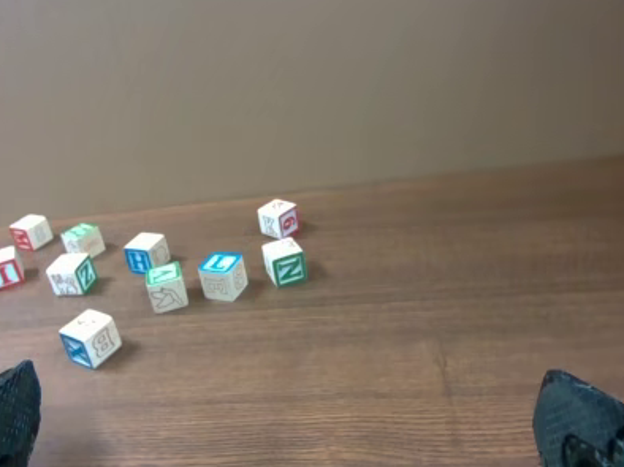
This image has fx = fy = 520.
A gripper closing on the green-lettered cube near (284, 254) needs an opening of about 35 mm.
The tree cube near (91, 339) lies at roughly 384 mm from the camera.
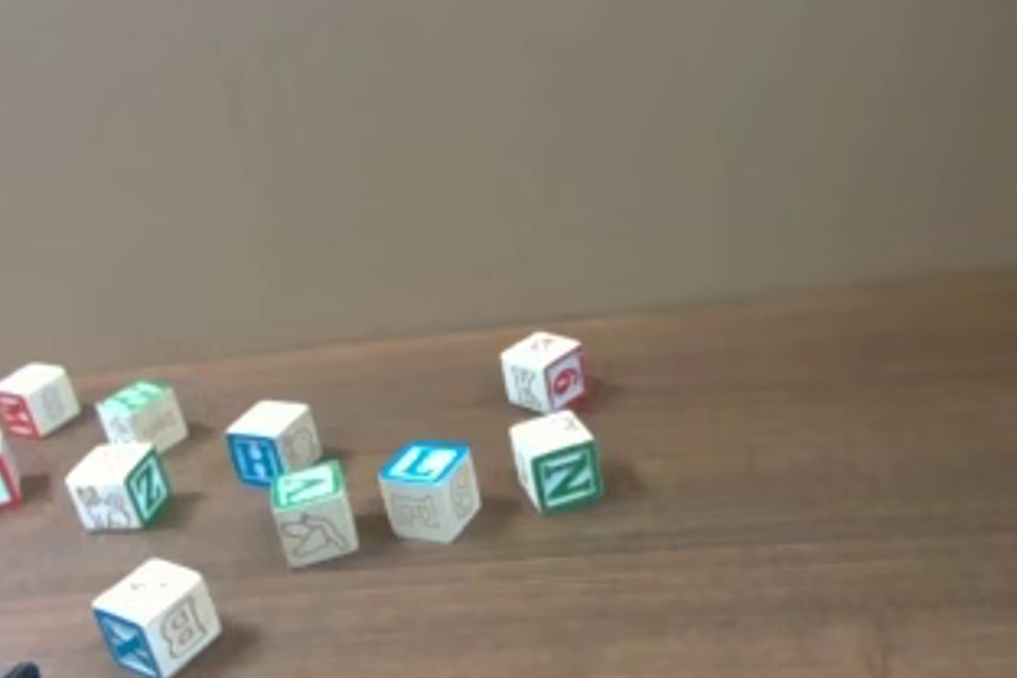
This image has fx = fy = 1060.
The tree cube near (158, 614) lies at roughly 384 mm from the camera.
